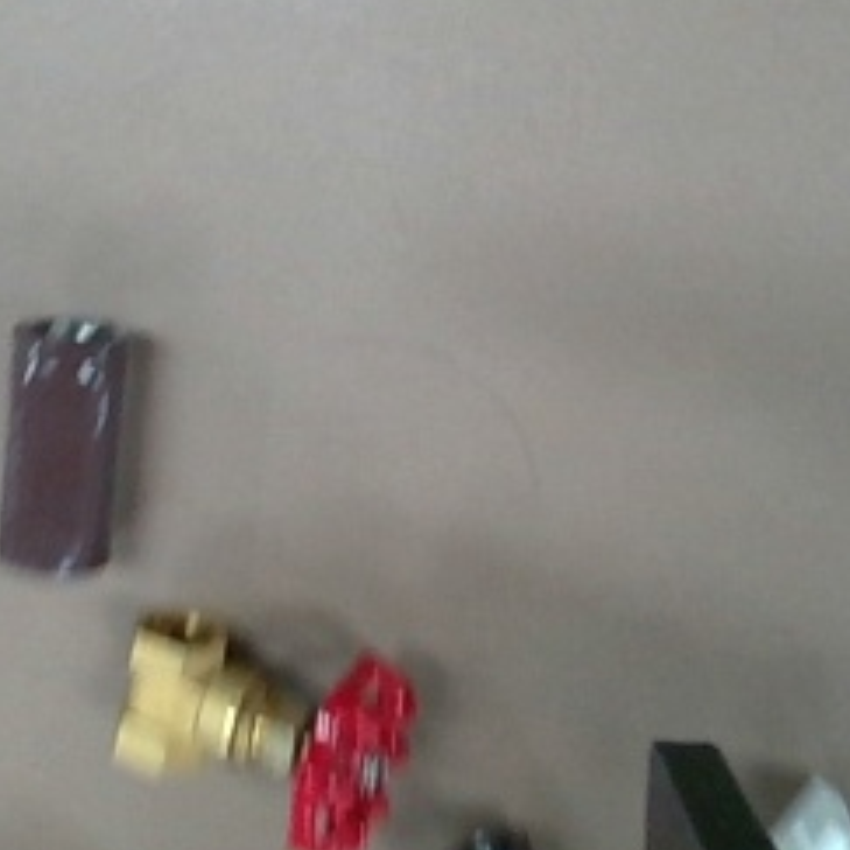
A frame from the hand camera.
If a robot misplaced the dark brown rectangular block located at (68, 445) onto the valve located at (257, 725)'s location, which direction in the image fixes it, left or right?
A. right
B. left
B. left
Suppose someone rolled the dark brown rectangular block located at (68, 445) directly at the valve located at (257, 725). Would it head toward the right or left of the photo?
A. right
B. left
A. right
